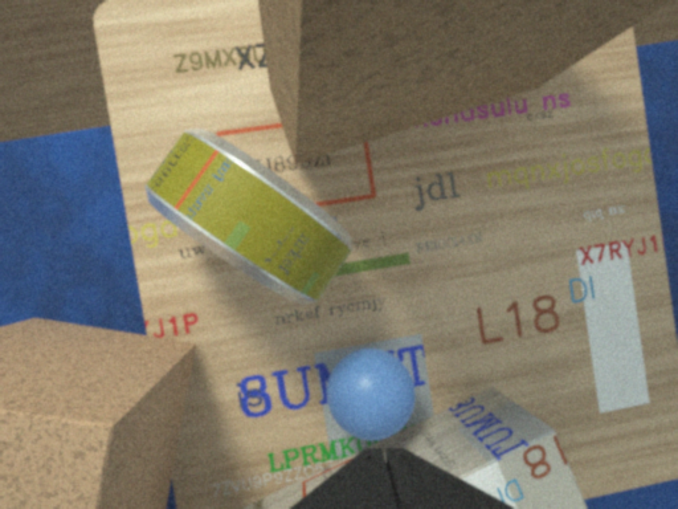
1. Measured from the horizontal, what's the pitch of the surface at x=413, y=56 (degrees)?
90
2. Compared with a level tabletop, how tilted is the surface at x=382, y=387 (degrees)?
24
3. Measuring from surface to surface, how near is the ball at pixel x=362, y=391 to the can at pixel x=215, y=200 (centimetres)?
3.6
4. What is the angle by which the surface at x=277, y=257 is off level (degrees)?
27
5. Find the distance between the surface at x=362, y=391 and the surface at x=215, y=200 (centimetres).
10.7
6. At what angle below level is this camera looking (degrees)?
84
